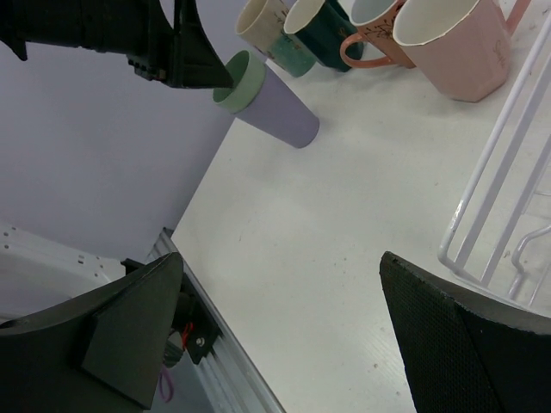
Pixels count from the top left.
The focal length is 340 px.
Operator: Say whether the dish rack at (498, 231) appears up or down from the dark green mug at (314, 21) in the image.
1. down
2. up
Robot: 1
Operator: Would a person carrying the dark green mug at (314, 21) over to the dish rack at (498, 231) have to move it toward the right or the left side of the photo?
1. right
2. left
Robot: 1
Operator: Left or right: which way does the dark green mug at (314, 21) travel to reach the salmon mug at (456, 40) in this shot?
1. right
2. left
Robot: 1
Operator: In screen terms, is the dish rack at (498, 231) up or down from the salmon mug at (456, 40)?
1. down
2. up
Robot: 1
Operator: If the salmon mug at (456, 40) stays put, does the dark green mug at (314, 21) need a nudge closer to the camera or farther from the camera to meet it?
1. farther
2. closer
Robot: 2
